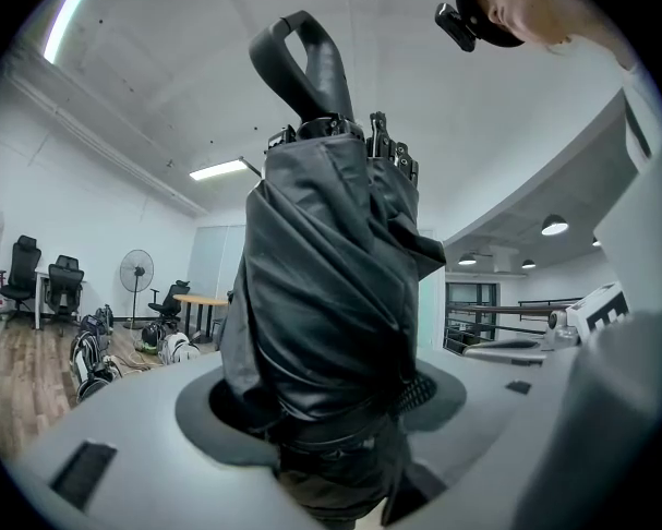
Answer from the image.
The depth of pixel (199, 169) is 220 centimetres.
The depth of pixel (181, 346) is 130 centimetres.
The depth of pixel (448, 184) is 272 centimetres.
